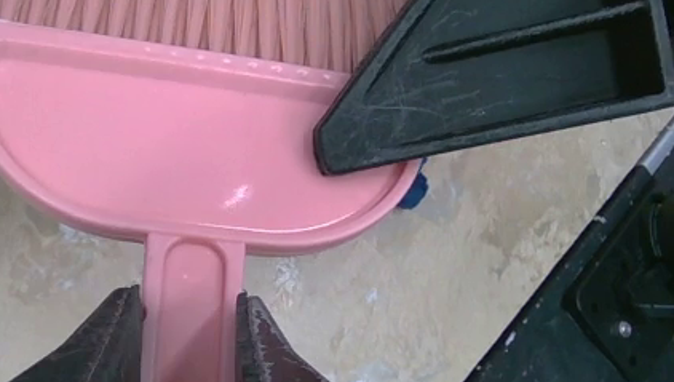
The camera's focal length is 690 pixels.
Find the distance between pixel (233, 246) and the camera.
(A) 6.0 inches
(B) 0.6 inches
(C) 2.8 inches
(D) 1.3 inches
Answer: A
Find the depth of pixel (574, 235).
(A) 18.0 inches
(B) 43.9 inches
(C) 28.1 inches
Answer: A
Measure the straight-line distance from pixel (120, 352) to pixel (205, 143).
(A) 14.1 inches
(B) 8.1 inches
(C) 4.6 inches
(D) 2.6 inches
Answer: D
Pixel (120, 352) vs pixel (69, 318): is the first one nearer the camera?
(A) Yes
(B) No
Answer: A
